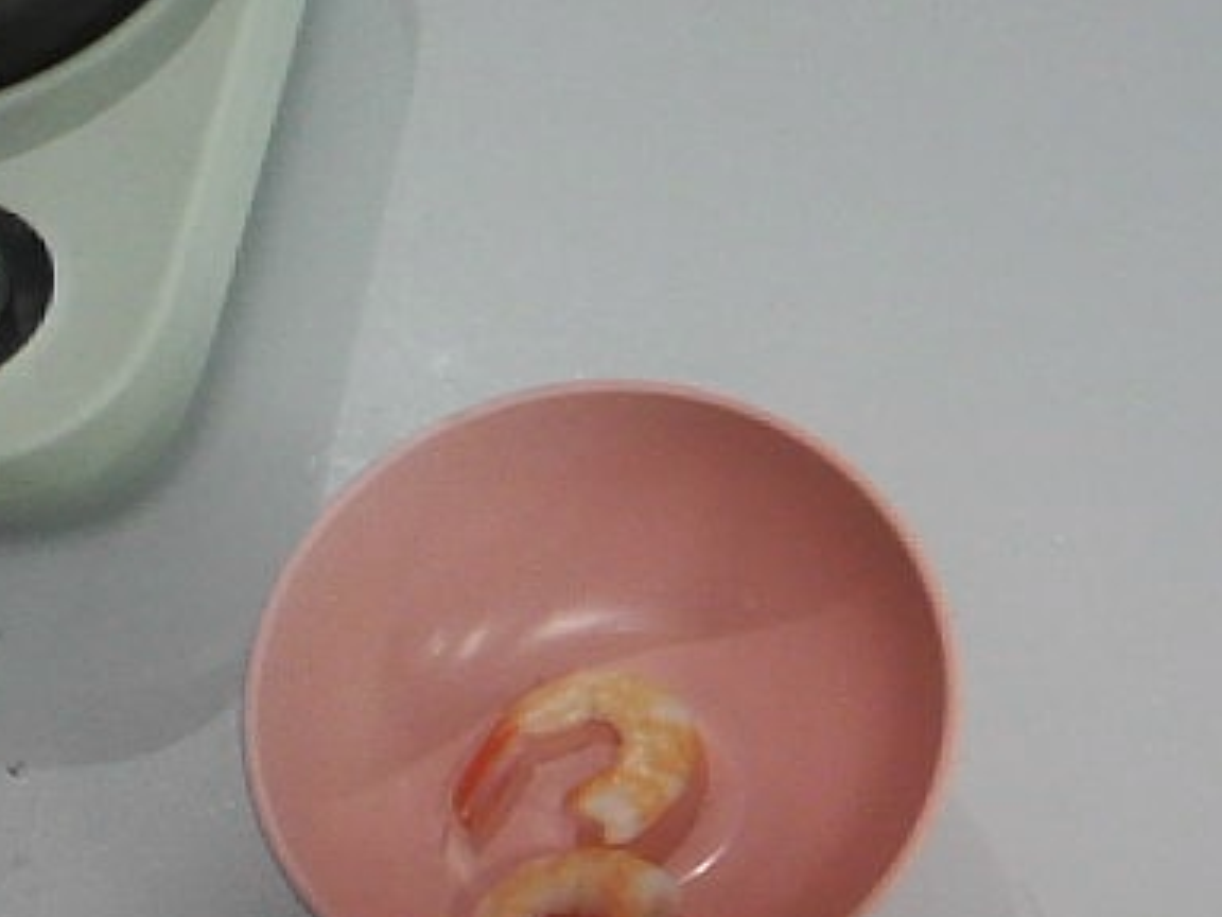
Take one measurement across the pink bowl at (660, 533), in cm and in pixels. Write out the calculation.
Real size ≈ 13.3 cm
Edges: (246, 708), (953, 708)
Size in the image = 953 - 246 = 707 px
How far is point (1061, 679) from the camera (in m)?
0.362
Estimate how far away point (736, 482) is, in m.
0.333
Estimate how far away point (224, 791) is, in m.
0.353
